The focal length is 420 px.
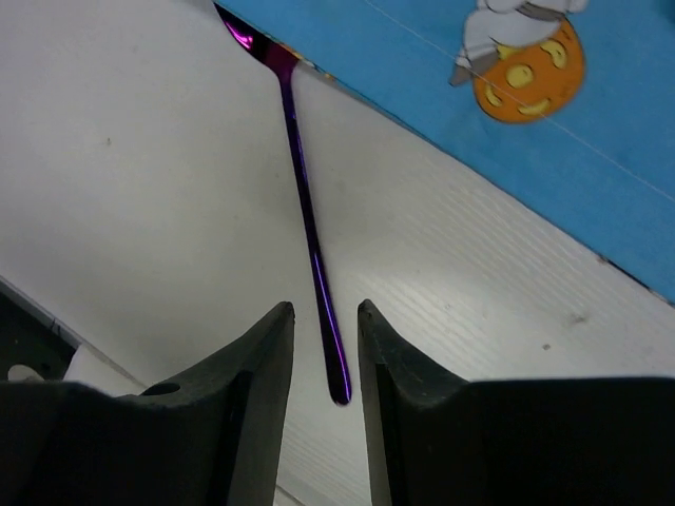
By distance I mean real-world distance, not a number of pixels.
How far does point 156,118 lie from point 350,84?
8.9 cm

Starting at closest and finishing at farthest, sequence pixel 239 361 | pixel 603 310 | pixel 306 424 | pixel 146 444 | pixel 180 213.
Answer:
pixel 146 444
pixel 239 361
pixel 603 310
pixel 180 213
pixel 306 424

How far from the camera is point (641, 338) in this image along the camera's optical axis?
0.542ft

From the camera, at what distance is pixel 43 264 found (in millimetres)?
229

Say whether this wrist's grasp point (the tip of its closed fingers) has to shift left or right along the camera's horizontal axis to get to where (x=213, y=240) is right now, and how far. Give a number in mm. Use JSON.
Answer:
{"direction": "left", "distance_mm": 55}

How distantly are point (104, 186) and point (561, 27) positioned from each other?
20.5 cm

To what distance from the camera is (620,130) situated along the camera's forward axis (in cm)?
14.4

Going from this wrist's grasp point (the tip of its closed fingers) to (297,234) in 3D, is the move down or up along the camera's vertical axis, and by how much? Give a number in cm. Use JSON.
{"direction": "up", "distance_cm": 2.9}

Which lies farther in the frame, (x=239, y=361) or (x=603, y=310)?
(x=603, y=310)

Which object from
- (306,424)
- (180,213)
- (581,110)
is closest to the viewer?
(581,110)

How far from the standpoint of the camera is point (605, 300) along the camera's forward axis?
0.538 ft

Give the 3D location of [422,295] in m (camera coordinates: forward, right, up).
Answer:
(0.182, 0.036, -0.017)

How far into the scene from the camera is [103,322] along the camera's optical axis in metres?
0.232

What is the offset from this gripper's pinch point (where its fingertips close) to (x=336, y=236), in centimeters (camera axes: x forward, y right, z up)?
(3.4, 0.4, 2.8)

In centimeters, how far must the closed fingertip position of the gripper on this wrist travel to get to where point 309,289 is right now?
4.6

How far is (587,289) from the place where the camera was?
16.4 cm

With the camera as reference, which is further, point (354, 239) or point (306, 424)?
point (306, 424)

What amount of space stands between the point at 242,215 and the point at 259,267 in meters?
0.026

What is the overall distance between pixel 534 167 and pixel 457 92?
40 mm

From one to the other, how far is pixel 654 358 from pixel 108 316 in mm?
264

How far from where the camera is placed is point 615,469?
0.029 m

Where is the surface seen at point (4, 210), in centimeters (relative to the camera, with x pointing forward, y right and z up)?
(22.3, -18.1, 2.5)

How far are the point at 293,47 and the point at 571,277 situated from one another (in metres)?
0.141

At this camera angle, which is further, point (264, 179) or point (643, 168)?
point (264, 179)

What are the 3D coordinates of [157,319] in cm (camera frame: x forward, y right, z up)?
(22.2, -9.7, -3.4)

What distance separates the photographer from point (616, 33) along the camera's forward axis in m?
0.135

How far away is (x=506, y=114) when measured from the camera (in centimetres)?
15.1
